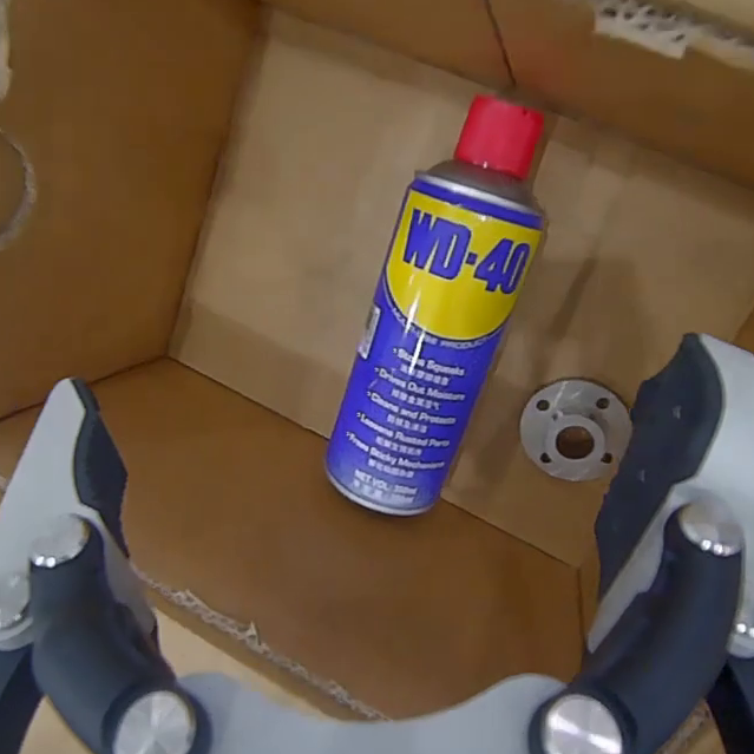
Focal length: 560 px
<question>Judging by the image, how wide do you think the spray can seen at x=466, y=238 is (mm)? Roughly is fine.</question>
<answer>61</answer>
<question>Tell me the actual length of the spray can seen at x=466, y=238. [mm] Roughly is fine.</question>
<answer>197</answer>
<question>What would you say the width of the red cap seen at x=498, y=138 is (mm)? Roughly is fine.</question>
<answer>33</answer>
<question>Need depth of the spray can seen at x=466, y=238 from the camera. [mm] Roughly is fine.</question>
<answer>233</answer>
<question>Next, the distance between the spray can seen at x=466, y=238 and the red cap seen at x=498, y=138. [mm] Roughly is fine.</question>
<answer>47</answer>
